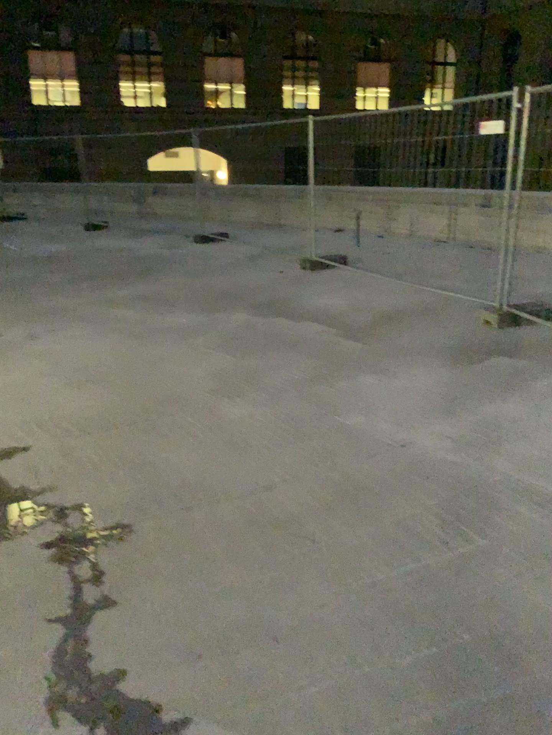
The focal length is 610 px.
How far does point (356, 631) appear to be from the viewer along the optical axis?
1984 mm

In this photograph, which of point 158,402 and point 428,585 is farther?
point 158,402

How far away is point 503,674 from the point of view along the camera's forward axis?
1.81 meters

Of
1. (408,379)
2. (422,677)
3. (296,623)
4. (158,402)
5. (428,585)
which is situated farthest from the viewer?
(408,379)

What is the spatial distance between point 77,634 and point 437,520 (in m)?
1.48

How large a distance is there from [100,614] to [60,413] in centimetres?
194

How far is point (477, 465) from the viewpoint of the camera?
3078 mm

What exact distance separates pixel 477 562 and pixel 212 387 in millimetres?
2266

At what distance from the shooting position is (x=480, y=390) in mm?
4074

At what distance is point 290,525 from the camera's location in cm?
258

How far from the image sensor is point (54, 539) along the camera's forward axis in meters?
2.49

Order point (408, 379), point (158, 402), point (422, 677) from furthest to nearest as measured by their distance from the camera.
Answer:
point (408, 379) > point (158, 402) > point (422, 677)

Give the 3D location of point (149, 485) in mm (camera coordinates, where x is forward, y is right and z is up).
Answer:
(2914, -597, -601)

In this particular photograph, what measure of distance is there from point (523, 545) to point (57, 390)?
3.07 m

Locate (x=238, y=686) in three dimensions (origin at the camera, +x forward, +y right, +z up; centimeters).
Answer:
(178, -11, -96)

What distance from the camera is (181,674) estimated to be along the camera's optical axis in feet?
5.99

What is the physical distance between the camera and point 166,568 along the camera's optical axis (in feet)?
7.57

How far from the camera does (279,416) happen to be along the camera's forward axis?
3.69 meters

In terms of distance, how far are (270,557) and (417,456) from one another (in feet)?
3.76

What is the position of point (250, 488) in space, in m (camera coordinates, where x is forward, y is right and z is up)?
(2.88, -0.12, -0.61)

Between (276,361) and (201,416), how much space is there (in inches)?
44.7

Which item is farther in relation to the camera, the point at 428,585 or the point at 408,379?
the point at 408,379
